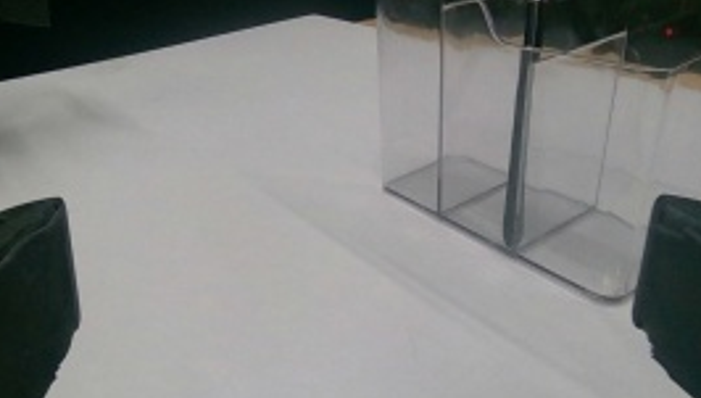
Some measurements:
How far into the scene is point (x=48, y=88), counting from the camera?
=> It's about 0.489 m away.
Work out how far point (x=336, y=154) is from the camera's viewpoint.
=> That's 0.344 m.
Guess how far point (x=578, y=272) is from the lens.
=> It's roughly 0.219 m from the lens.
